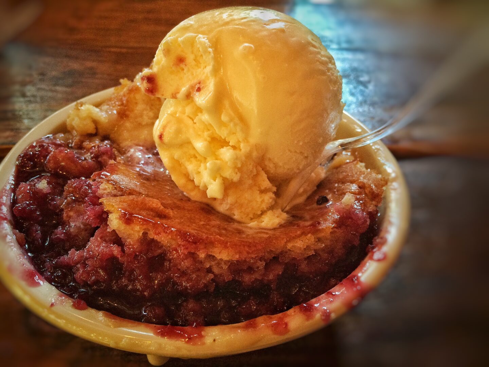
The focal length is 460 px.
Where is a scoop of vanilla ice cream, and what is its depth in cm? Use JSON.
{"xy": [243, 106], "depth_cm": 13.7}
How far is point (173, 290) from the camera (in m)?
0.13
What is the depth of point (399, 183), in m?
0.15
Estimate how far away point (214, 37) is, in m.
0.14
